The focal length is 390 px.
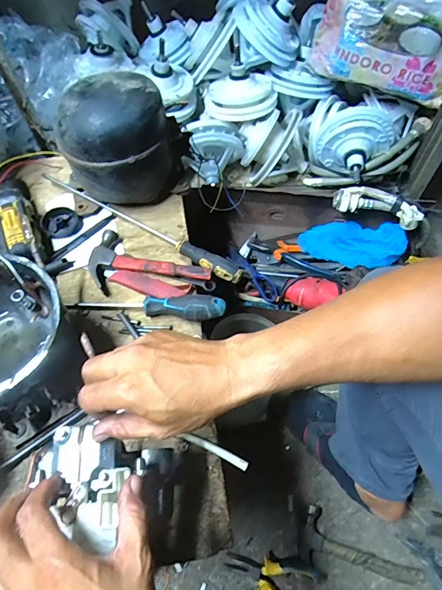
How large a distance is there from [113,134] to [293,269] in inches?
17.60

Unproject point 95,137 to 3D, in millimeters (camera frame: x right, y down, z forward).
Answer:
(-164, -206, 506)

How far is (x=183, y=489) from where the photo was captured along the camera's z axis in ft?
1.458

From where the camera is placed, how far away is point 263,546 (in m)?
0.689

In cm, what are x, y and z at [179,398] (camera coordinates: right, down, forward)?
(-3.2, 7.9, 29.5)

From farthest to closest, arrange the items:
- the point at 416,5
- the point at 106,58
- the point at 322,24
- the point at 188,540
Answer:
1. the point at 106,58
2. the point at 322,24
3. the point at 416,5
4. the point at 188,540

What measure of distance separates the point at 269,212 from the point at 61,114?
464mm

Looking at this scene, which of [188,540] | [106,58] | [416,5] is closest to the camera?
[188,540]

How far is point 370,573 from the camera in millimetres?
660

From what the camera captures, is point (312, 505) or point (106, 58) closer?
point (312, 505)

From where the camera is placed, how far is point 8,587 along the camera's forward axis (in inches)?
10.23

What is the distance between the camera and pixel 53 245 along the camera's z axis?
0.614 metres

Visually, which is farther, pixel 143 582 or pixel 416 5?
pixel 416 5

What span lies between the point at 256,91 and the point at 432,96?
1.063ft

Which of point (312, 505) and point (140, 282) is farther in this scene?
point (312, 505)

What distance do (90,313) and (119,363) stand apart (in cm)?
26.2

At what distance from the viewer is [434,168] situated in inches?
31.27

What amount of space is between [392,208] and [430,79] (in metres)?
0.224

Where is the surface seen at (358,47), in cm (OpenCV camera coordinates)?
(24.0, -43.3, 67.8)

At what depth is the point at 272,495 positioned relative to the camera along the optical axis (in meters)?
0.730

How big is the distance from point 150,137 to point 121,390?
0.381 meters

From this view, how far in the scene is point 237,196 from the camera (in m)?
0.801

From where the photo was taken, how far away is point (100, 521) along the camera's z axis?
31.3cm
